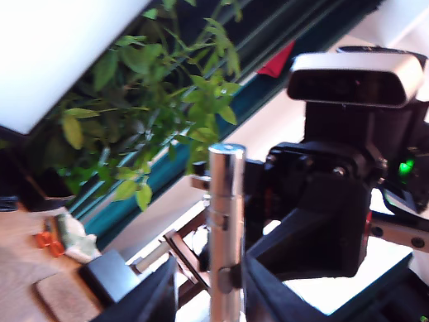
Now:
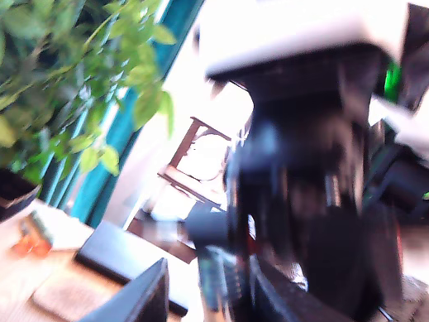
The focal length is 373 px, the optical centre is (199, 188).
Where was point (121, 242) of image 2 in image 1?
[122, 272]
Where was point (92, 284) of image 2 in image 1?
[86, 298]
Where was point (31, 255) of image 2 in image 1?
[46, 249]
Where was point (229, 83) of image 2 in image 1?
moved
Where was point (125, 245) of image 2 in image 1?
[124, 276]
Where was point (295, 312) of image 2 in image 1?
on the gripper
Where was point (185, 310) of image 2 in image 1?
out of view
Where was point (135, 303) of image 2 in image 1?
on the gripper
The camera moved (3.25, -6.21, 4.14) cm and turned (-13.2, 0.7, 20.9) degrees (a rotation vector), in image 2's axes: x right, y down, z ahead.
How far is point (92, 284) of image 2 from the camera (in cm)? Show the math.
In image 1: (86, 298)
Lens distortion: small
With the camera's turn undone = (86, 298) rotated by (13.2, -0.7, -20.9) degrees = (116, 243)
Shift in y = 243 − 284 = -41 px
Pixels from centre = 243 − 188 = 55 px
Depth = (focal length × move down − pixels from centre × move ahead) ÷ shift = (373 × (-6.21) − 55 × 4.14) ÷ (-41) = (-2316.33 − 227.7) ÷ (-41) = -2544.03 ÷ (-41) = 62.0 cm
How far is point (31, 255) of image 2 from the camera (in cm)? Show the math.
In image 1: (46, 249)
Lens distortion: small
With the camera's turn undone = (46, 249) rotated by (13.2, -0.7, -20.9) degrees = (61, 215)
Shift in y = 215 − 255 = -40 px
Pixels from centre = 215 − 188 = 27 px
Depth = (focal length × move down − pixels from centre × move ahead) ÷ shift = (373 × (-6.21) − 27 × 4.14) ÷ (-40) = (-2316.33 − 111.78) ÷ (-40) = -2428.11 ÷ (-40) = 60.7 cm
